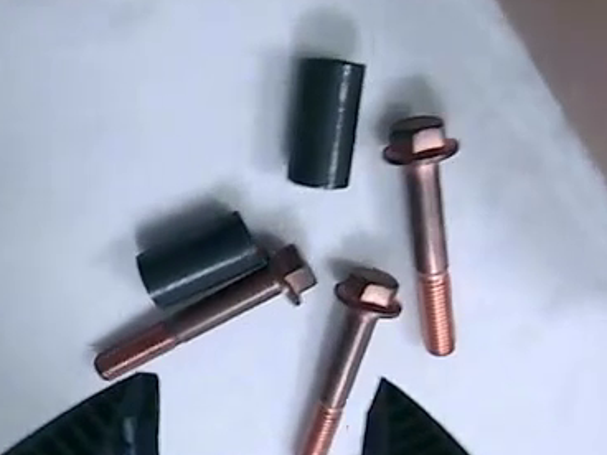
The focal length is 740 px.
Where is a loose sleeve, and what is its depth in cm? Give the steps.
Location: (327, 121)
Endpoints: (313, 186), (331, 59)
Apparent size = sqrt((331 - 313)^2 + (186 - 59)^2) = 128 px
Actual size ≈ 3.3 cm
Depth = focal length * actual size / apparent size = 740 * 3.3 / 128 = 19.1 cm
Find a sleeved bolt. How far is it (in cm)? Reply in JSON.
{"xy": [198, 294], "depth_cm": 21.8}
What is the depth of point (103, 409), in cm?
12.4
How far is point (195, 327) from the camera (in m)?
0.219
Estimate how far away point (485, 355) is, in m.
0.234
